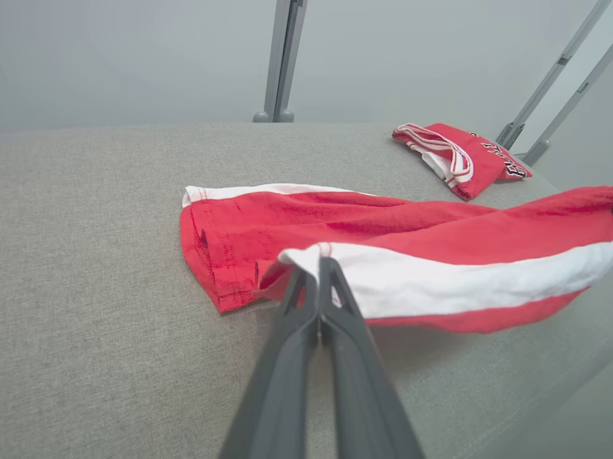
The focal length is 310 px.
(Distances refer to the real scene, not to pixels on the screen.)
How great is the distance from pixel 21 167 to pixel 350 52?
2.326 ft

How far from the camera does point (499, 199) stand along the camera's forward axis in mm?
483

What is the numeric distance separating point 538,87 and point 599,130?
28.0 centimetres

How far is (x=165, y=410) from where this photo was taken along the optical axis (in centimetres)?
20.6

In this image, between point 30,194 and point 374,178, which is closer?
point 30,194

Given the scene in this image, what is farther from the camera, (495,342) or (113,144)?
(113,144)

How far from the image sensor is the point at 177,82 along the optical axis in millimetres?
669

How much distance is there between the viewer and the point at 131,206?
0.315 metres

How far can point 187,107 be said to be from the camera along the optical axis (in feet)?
2.335

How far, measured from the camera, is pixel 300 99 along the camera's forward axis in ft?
2.691

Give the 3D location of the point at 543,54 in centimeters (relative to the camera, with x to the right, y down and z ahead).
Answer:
(80.7, -60.2, 101.2)

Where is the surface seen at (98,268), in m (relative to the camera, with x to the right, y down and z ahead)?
(-0.171, 0.032, 0.262)

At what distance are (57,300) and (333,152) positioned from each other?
0.364 metres

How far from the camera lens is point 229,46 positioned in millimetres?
661

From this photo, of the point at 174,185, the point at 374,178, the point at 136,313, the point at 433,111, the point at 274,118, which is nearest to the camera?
the point at 136,313

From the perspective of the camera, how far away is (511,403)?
0.262m

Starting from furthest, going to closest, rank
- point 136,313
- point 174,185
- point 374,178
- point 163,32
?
point 163,32 → point 374,178 → point 174,185 → point 136,313

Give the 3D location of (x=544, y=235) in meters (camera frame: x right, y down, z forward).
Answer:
(0.158, 0.004, 0.195)

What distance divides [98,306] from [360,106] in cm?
84.5

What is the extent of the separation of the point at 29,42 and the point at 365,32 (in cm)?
66.3

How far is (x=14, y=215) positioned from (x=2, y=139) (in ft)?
0.488

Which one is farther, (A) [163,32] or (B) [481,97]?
(B) [481,97]

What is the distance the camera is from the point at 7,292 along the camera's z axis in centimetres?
23.5
